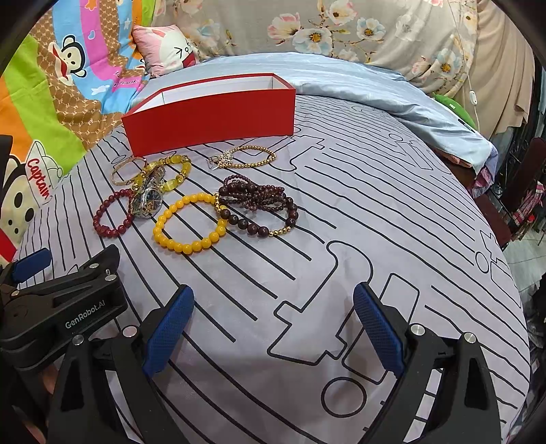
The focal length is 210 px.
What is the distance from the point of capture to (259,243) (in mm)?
153

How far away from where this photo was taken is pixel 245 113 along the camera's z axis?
227 mm

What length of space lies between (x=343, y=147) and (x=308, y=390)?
0.259 m

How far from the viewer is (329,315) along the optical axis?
4.62 inches

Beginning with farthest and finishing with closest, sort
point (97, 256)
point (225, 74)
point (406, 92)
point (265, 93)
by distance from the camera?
point (406, 92) > point (225, 74) > point (265, 93) > point (97, 256)

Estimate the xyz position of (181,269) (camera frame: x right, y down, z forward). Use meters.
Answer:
(-0.065, 0.028, 0.137)

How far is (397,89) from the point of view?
0.605m

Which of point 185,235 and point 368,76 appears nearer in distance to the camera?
point 185,235

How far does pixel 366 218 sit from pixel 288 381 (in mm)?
139

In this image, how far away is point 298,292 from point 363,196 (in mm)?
115

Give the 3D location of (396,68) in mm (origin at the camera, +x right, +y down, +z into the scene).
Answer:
(709, -937, 804)

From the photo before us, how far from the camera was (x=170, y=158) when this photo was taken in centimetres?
22.4

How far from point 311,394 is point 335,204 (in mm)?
149

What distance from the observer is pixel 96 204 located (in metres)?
0.183

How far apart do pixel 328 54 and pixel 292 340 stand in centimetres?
134.8

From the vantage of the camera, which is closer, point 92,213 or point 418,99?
point 92,213

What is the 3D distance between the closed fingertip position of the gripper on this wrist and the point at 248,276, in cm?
1.9

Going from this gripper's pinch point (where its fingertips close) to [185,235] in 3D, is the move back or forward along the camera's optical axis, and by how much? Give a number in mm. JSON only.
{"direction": "forward", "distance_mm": 29}

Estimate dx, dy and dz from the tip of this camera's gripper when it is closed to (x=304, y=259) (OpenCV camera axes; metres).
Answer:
(0.020, -0.016, 0.015)

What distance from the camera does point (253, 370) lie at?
0.096m

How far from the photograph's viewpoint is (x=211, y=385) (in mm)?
88

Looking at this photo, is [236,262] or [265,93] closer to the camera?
[236,262]

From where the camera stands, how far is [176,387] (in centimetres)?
8.4

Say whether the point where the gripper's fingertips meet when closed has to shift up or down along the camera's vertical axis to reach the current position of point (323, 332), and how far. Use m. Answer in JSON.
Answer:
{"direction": "down", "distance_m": 0.023}

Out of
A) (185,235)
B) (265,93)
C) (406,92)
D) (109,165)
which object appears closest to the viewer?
(185,235)

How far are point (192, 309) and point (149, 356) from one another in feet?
0.187

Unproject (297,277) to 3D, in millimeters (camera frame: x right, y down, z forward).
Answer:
(15, 31, 135)
